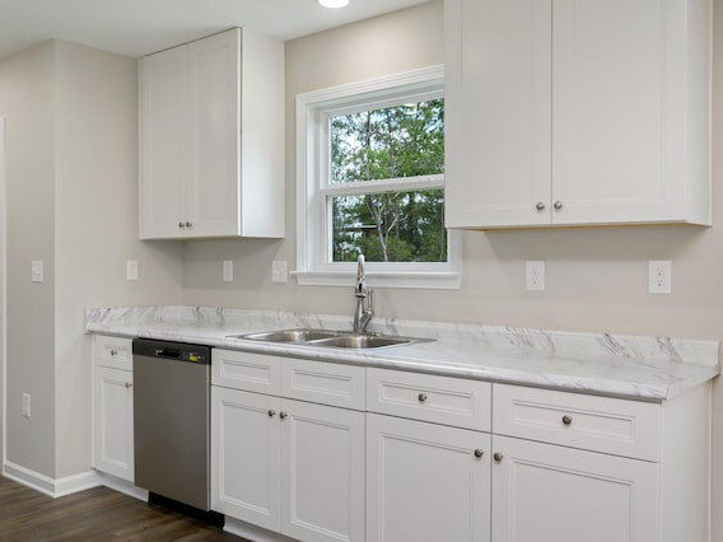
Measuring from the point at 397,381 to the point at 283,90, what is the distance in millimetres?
1894

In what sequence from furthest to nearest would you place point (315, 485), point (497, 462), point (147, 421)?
point (147, 421) > point (315, 485) > point (497, 462)

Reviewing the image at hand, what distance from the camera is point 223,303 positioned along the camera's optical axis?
13.2ft

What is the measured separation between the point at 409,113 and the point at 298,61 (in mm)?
727

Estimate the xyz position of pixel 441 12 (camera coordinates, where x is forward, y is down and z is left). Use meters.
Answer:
(3.08, -1.14, -0.35)

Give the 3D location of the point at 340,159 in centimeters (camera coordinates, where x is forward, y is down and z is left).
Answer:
(362, -58, 11)

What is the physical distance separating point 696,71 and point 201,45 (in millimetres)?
2422

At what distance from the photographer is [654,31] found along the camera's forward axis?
7.19ft

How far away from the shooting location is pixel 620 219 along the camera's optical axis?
2.28 m

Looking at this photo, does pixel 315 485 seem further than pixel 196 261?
No

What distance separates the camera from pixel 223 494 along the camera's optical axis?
3.08 m

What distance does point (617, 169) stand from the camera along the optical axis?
2.27m

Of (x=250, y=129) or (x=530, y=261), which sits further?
(x=250, y=129)

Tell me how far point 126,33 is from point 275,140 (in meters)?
0.92

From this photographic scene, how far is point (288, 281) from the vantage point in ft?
12.1

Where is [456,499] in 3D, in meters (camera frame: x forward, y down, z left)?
(2.32, 0.76, -0.31)

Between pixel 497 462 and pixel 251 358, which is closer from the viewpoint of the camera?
pixel 497 462

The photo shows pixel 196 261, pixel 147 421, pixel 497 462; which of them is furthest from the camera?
pixel 196 261

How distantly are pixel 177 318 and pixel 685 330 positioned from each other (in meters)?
2.84

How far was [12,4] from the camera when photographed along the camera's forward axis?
3.16 meters

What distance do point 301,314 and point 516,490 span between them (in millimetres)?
1696

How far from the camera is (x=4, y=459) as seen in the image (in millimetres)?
3993

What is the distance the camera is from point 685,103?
2.15 metres
